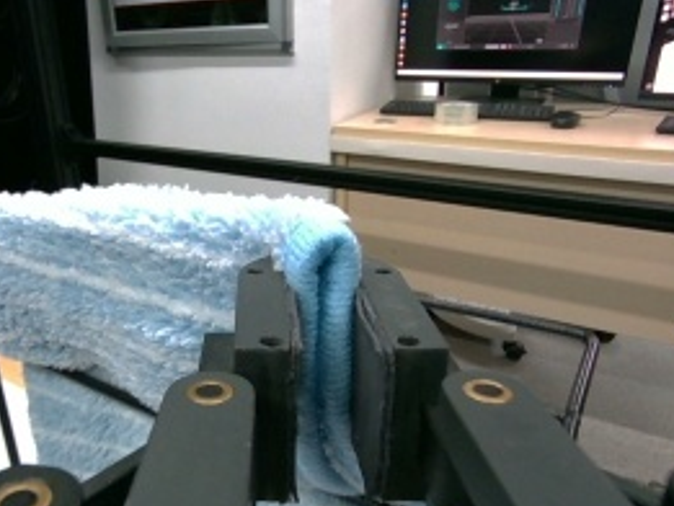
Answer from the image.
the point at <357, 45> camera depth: 1493 millimetres
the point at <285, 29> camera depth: 1378 millimetres
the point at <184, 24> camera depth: 1497 millimetres
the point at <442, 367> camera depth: 76 millimetres
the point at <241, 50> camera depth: 1448 millimetres
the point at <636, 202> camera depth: 938 millimetres
